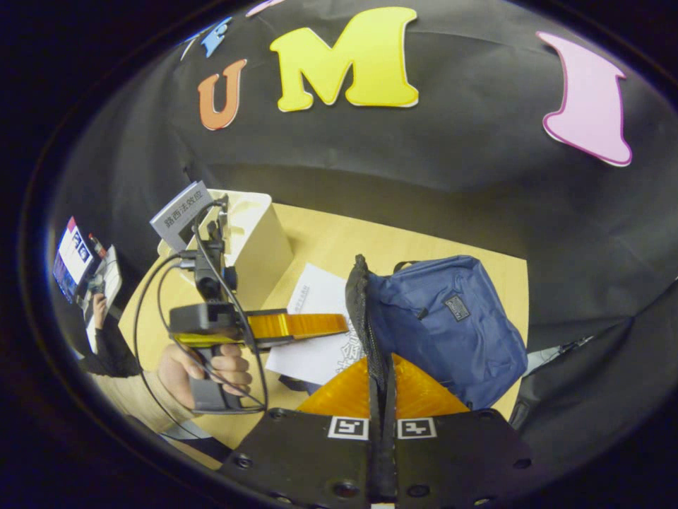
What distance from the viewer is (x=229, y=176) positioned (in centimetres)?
58.7

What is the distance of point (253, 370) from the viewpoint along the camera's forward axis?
0.388 meters

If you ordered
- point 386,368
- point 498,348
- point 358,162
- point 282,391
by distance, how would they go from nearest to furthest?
point 386,368
point 498,348
point 282,391
point 358,162

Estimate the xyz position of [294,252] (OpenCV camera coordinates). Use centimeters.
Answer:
(-11.7, -0.5, 57.0)

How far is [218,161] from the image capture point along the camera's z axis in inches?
21.71

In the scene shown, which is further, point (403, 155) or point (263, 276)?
point (263, 276)

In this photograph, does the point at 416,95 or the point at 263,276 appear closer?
the point at 416,95

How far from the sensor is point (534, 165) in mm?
231

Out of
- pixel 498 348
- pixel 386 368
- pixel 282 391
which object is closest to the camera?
pixel 386 368

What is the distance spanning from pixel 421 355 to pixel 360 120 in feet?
1.612

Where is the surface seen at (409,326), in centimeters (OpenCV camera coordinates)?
(11.2, 13.5, 33.6)

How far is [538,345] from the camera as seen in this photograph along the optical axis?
15.59 inches

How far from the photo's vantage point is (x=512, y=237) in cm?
37.6

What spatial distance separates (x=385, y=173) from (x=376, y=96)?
189mm

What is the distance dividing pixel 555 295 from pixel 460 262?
334mm

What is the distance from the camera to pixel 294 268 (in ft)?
1.762

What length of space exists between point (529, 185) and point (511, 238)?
0.521 ft

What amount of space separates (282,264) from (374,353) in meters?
0.437

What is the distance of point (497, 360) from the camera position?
0.253m

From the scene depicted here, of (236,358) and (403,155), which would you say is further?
(403,155)

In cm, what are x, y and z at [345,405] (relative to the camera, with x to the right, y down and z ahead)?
(-0.2, 7.8, 8.1)

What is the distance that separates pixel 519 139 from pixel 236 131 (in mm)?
641

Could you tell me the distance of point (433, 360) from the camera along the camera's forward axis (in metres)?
0.289
